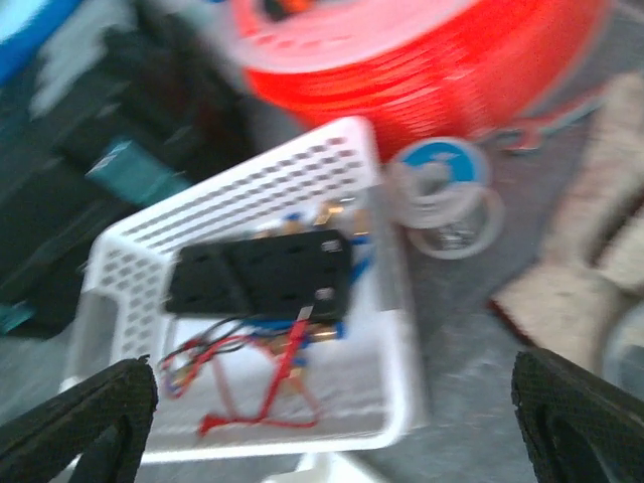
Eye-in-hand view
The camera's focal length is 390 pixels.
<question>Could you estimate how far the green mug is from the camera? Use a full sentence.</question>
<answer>There isn't a green mug in this view.</answer>
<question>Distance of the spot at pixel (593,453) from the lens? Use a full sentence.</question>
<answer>The distance from the camera to the spot at pixel (593,453) is 7.8 cm.</answer>
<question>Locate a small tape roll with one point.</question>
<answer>(443,191)</answer>
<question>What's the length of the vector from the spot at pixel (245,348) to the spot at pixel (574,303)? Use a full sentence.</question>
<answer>The spot at pixel (245,348) and the spot at pixel (574,303) sit about 25.1 cm from each other.</answer>
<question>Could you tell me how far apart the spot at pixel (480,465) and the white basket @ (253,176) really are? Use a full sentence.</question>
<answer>A string stretched from the spot at pixel (480,465) to the white basket @ (253,176) would measure 25.6 cm.</answer>
